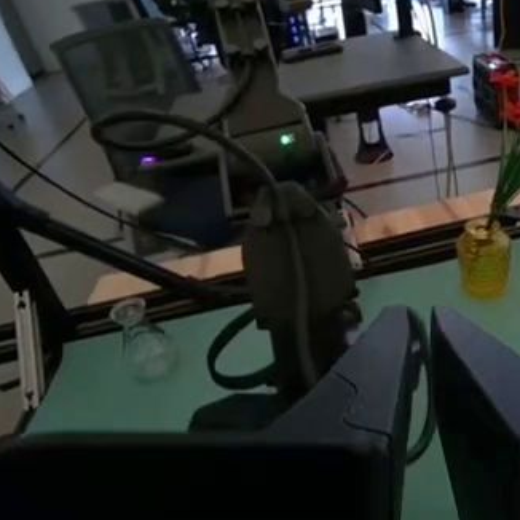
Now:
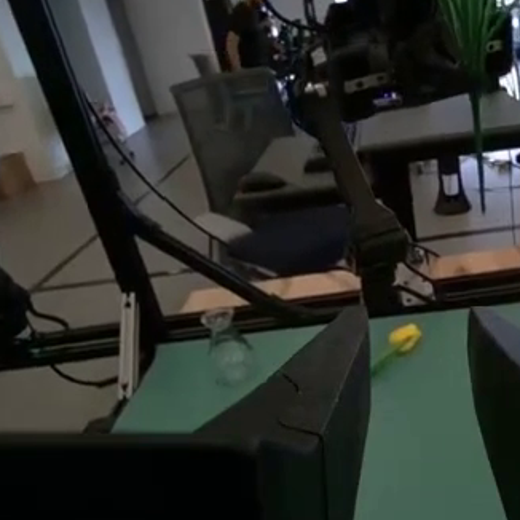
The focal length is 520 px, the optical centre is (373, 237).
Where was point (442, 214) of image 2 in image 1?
[364, 162]
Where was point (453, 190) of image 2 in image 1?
[374, 138]
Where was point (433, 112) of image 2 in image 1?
[346, 60]
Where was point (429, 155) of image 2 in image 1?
[348, 109]
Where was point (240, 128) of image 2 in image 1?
[138, 87]
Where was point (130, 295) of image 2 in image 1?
[22, 294]
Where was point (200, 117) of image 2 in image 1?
[90, 77]
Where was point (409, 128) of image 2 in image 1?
[322, 80]
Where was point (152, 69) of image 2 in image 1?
[31, 20]
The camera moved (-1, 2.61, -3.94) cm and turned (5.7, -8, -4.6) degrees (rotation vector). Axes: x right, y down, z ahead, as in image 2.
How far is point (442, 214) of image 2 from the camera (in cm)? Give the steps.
Match in image 1: (364, 162)
Lens distortion: small
With the camera's turn undone = (364, 162) rotated by (-5.7, 8, 4.6) degrees = (441, 216)
Parallax in y = 216 - 214 = 2 px, too small to triangulate
Estimated depth: about 338.5 cm
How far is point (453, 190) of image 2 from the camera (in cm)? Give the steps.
Match in image 1: (374, 138)
Lens distortion: small
With the camera's turn undone = (374, 138) rotated by (-5.7, 8, 4.6) degrees = (452, 193)
Parallax in y = 193 - 190 = 3 px, too small to triangulate
Estimated depth: about 353.8 cm
